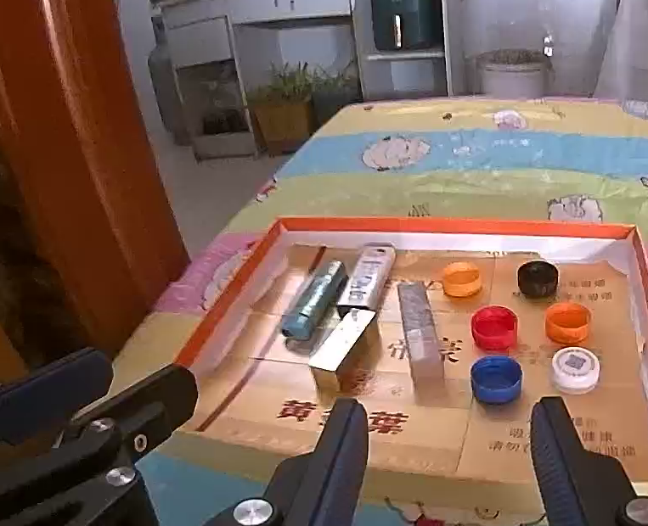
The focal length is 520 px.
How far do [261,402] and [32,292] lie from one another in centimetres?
20.4

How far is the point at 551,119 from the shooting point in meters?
0.636

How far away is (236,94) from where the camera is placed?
7.077ft

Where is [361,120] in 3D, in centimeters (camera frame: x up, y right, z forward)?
(21.2, 5.0, 76.1)

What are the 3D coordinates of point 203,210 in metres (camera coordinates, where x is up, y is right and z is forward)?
(0.191, -0.455, 1.904)

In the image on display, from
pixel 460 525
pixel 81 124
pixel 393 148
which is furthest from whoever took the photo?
pixel 393 148

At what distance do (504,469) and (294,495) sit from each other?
0.186 m

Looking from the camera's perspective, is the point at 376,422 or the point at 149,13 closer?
the point at 376,422

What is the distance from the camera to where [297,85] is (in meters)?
2.044

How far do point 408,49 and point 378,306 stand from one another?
1690 millimetres

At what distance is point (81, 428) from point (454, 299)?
29.5 centimetres

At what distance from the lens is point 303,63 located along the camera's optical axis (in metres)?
2.080

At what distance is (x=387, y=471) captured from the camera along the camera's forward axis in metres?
0.233

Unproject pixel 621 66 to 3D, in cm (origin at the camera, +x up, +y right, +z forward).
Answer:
(63.9, 89.9, 135.8)

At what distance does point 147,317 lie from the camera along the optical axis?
0.445 metres

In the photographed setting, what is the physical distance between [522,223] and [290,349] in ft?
0.657

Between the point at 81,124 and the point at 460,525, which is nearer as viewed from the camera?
the point at 460,525

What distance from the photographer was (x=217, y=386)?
340mm

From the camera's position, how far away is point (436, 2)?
1738 mm

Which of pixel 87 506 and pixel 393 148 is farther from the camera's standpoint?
pixel 393 148

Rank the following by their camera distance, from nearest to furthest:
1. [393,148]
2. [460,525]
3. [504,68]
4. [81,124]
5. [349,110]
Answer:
[460,525], [81,124], [393,148], [349,110], [504,68]

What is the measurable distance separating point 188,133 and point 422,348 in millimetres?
2205

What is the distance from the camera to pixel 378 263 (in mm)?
407
